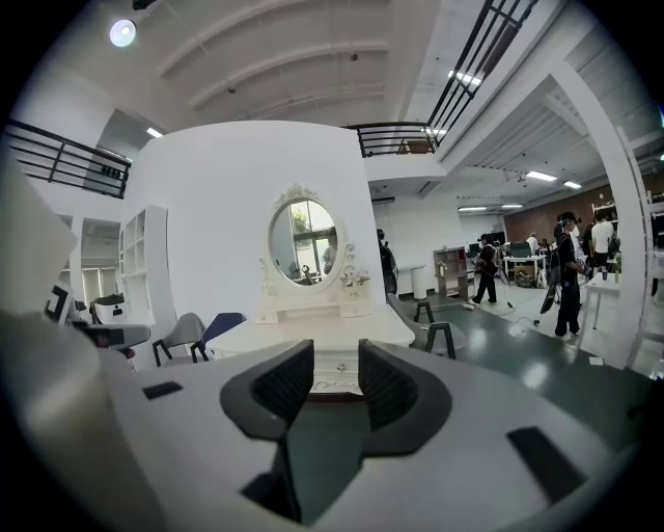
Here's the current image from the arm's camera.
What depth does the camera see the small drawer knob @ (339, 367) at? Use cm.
55.7
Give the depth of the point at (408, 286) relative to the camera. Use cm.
355.7
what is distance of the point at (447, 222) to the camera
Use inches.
139.0
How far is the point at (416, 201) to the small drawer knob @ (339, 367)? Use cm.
418.0
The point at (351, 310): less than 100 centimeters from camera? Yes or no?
yes
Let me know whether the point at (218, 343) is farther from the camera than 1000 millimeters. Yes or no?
no
